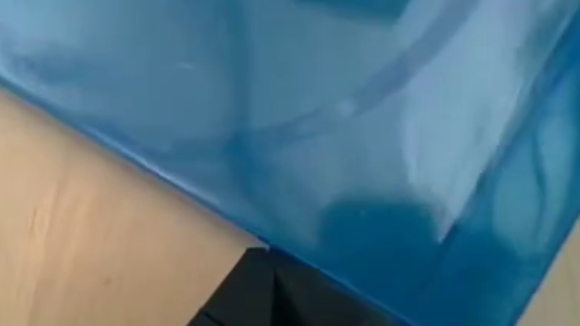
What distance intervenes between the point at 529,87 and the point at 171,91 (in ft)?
0.256

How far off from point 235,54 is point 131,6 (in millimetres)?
28

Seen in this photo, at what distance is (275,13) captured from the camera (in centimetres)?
11.9

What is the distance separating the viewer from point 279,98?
0.112 meters

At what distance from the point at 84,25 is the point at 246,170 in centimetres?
5.3

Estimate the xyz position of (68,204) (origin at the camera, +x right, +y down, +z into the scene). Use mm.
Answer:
(-50, 9, 106)

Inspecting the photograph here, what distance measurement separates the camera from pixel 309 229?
0.349 ft

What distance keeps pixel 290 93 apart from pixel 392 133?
24 millimetres

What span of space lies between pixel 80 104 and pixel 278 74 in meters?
0.045

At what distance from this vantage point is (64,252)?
0.103m

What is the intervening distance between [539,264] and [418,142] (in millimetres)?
35

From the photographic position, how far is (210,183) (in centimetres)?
10.6

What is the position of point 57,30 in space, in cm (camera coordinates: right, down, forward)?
(-5.5, -3.2, 11.4)

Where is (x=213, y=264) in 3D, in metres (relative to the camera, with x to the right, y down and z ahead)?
(-0.017, 0.022, 0.105)

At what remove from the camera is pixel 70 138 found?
112mm

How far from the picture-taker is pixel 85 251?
0.339 ft

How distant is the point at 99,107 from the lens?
0.109 metres

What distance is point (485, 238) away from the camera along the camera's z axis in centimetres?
11.2
